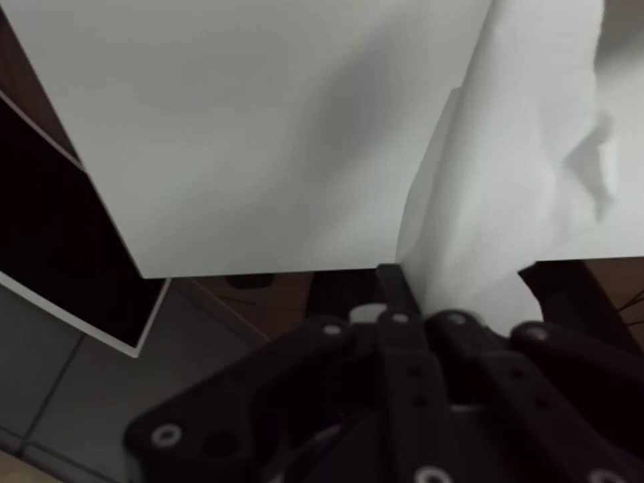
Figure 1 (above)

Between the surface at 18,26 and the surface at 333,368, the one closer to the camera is the surface at 333,368.
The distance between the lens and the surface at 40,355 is 1.11 metres.
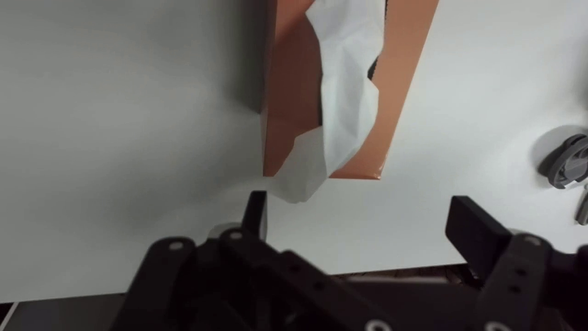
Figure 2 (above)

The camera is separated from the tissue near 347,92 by 0.17 metres.
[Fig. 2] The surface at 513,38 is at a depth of 0.39 metres.
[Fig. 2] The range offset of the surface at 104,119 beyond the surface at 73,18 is 0.07 metres.
